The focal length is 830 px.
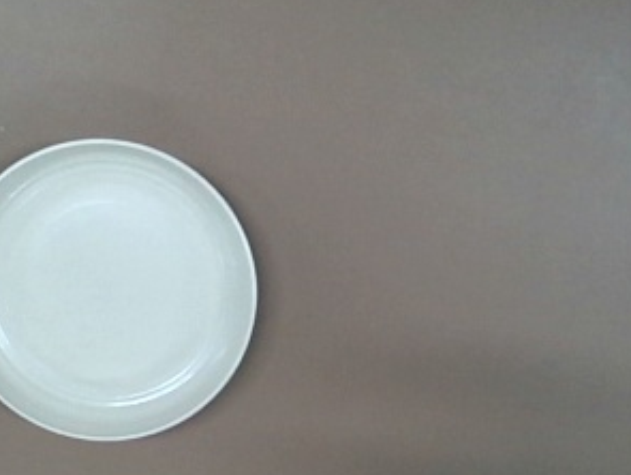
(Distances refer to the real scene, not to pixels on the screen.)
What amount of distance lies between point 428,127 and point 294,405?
0.207 metres

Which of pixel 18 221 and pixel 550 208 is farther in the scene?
pixel 550 208

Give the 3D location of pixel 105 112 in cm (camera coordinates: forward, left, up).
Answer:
(53.3, 13.7, 8.2)

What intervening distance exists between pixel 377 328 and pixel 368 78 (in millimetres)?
166

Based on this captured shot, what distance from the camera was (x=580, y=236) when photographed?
1.892ft

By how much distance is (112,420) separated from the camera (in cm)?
54.3

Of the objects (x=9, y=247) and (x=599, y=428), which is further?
(x=599, y=428)

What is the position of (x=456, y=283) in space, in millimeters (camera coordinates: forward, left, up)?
(571, -93, -32)

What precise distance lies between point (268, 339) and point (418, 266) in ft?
0.367

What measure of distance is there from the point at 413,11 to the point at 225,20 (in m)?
0.121

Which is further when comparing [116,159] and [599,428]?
[599,428]

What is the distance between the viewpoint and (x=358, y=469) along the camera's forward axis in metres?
0.578

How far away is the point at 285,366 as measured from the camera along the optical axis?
0.564m

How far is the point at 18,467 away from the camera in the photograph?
1.815 ft

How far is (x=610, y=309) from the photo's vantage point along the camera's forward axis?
585mm

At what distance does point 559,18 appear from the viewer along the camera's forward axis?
1.833 feet

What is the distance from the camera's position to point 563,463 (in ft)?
1.948

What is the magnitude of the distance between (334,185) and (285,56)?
0.292ft

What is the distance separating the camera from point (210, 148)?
0.543 metres

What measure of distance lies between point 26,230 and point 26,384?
0.343ft

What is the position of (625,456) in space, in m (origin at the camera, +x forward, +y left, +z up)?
(0.598, -0.216, -0.154)
